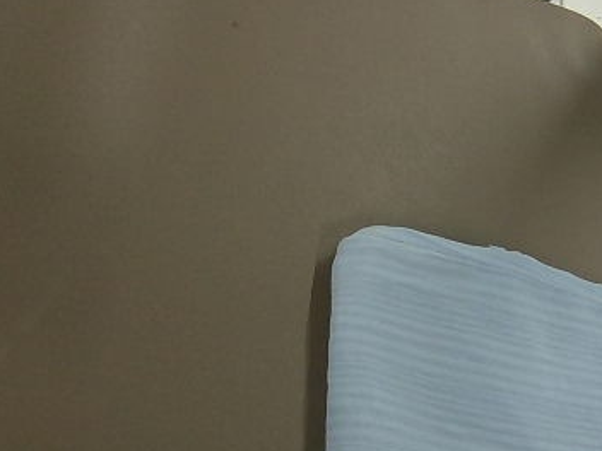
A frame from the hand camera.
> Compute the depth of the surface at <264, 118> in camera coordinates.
around 374 millimetres
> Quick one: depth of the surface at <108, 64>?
around 354 millimetres
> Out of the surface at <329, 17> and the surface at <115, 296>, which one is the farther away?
the surface at <329, 17>
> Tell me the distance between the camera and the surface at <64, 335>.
around 301 millimetres
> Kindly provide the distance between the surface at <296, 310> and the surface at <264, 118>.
around 93 millimetres
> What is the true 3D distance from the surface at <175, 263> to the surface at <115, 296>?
around 27 millimetres
